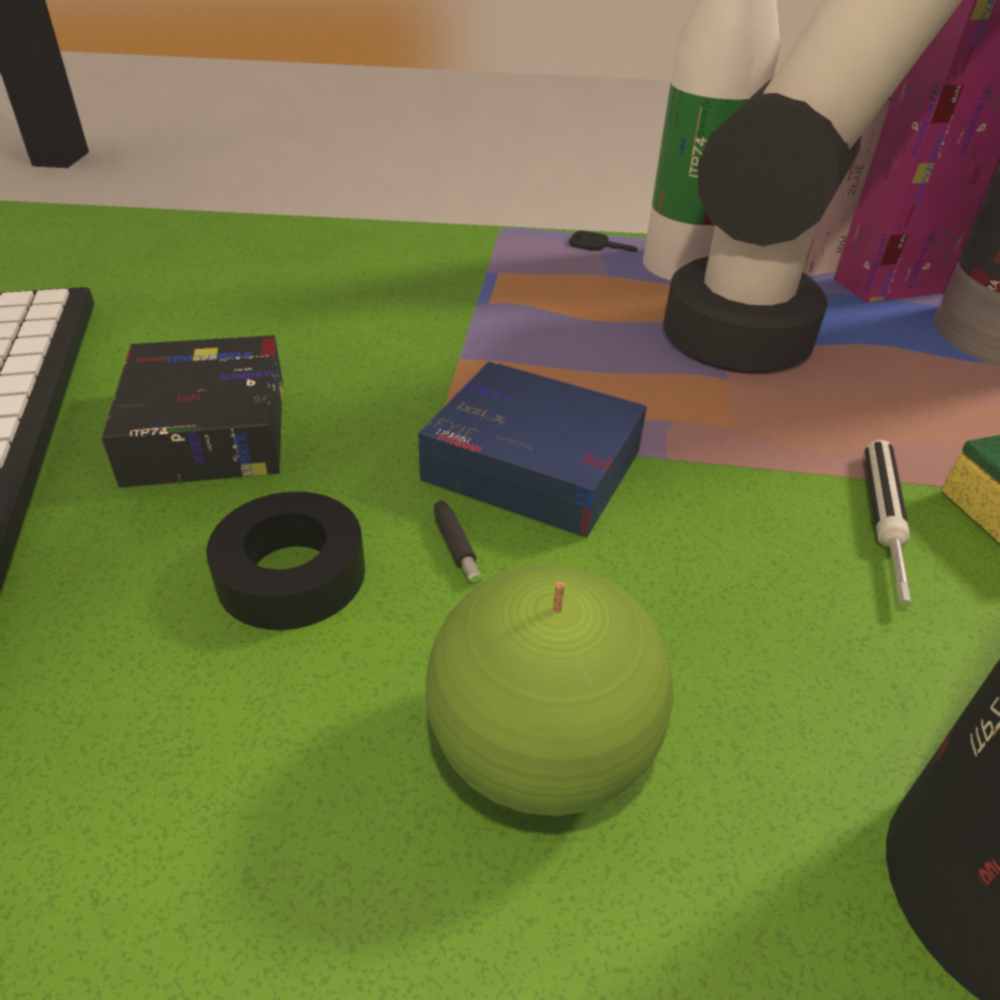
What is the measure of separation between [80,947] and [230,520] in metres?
0.155

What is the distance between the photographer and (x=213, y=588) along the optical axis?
323 mm

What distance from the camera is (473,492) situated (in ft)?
1.200

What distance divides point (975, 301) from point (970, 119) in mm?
103

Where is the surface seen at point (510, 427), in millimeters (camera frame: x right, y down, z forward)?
(5, -33, 363)

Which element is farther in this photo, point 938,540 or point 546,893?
point 938,540

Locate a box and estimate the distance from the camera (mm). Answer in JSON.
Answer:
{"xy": [532, 446], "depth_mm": 353}

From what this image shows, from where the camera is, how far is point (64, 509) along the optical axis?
1.165 ft

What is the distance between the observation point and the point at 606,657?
0.220 metres

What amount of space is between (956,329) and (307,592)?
41.7 centimetres

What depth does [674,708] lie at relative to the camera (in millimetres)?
287

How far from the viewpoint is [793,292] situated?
45.4 centimetres

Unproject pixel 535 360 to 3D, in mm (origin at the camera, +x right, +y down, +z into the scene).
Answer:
(20, -80, 463)

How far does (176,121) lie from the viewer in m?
3.635

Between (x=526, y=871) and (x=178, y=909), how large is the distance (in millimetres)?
100

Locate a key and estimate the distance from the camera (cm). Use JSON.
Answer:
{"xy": [596, 242], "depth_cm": 58.4}

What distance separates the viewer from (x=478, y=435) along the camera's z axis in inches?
14.10

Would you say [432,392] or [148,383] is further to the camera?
[432,392]

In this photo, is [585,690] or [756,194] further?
[756,194]
